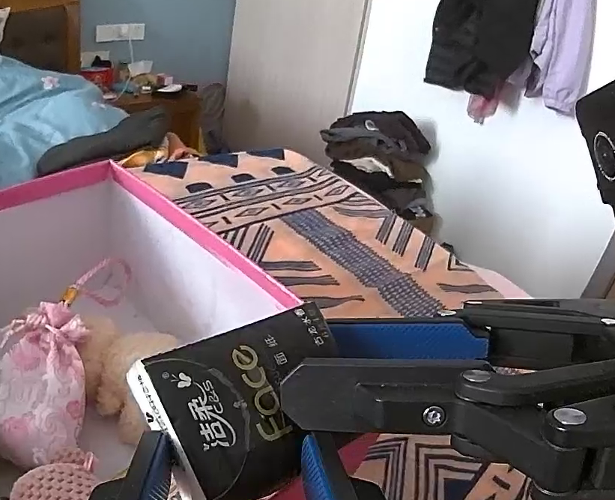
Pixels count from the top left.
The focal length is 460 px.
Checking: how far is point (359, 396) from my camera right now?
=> 10.2 cm
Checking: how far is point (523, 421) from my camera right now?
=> 8.5 cm
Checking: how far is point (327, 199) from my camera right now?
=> 54.9 cm
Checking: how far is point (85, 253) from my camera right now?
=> 29.3 cm
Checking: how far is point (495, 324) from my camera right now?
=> 14.1 cm
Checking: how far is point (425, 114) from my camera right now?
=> 160.7 cm
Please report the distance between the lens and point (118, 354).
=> 23.0 cm
